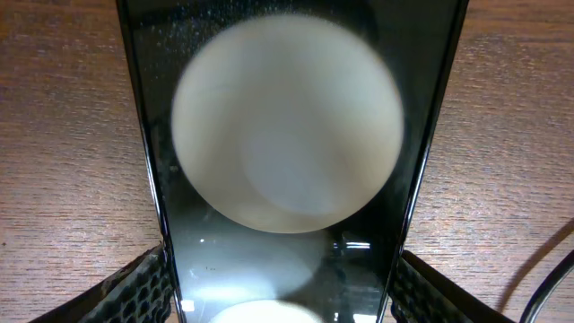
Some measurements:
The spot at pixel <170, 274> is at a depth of 90 millimeters.
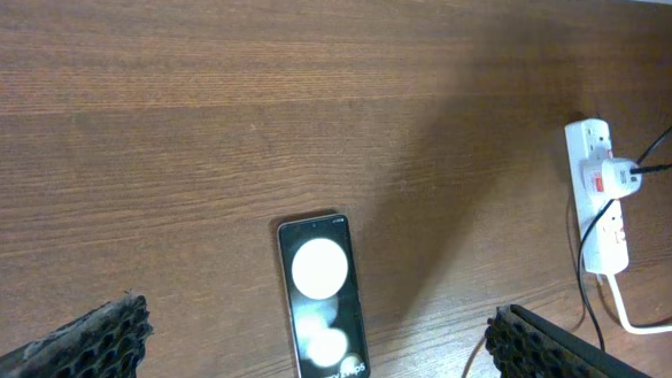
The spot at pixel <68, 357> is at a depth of 65 millimeters.
